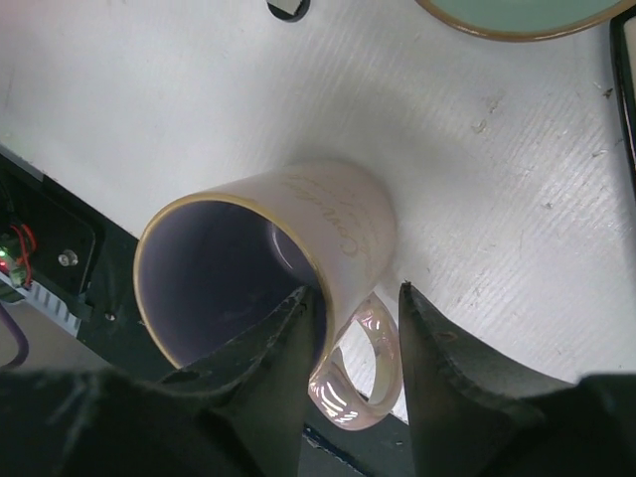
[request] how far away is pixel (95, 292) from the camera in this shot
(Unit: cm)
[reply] 36.6 cm
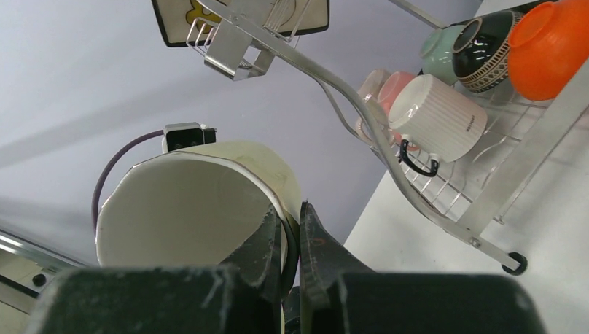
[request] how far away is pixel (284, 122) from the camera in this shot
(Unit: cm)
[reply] 74.3 cm
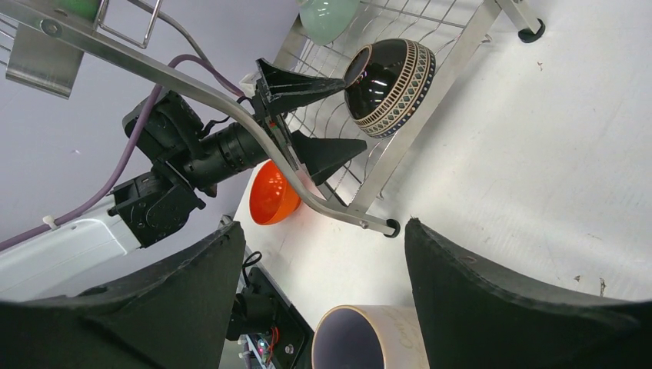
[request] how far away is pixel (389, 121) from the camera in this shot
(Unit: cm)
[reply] 34.1 cm
